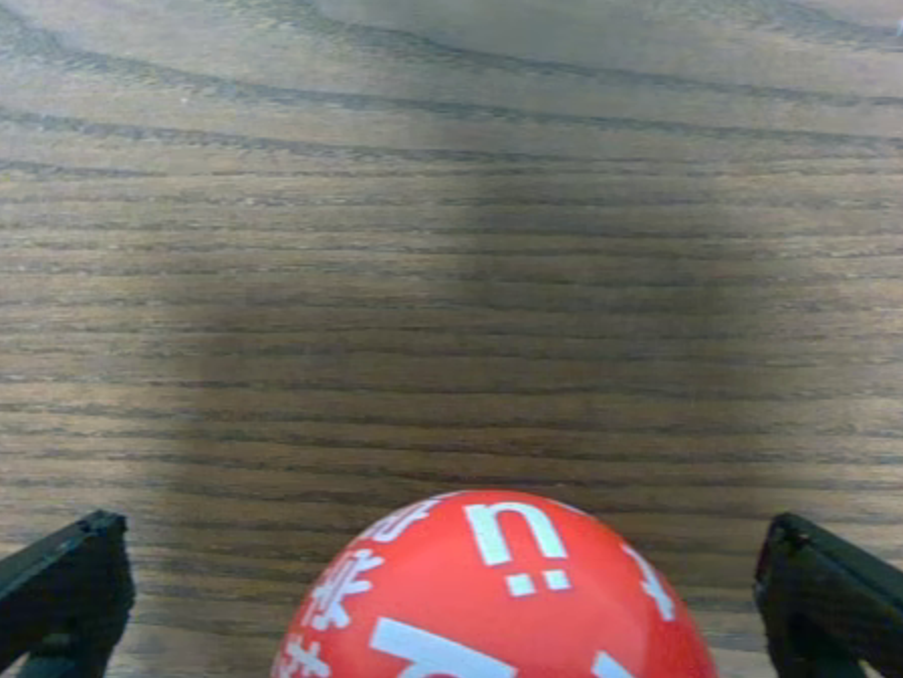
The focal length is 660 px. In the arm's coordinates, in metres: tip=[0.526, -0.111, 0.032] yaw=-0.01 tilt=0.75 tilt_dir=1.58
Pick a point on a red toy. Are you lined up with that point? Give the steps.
Red toy: at (490, 588)
Going straight down, the gripper lands at: (428, 552)
Offset right in the image ~ 0.008 m
Offset up in the image ~ -0.003 m
Image right, in the arm's axes = (cos(yaw), sin(yaw)) = (cos(-0.01), sin(-0.01)) = (1.000, -0.010)
Image up, in the arm's axes = (-sin(yaw), cos(yaw)) = (0.010, 1.000)
Move = offset right * image right + offset up * image up = 0.008 * (1.000, -0.010) + (-0.003) * (0.010, 1.000) = (0.008, -0.003) m
Goal = tip + move = (0.526, -0.111) + (0.008, -0.003) = (0.534, -0.114) m
Length of the move = sqrt(0.008**2 + (-0.003)**2) = 0.009 m
Lined up (within 0.02 m)? 0.009 < 0.02, so yes
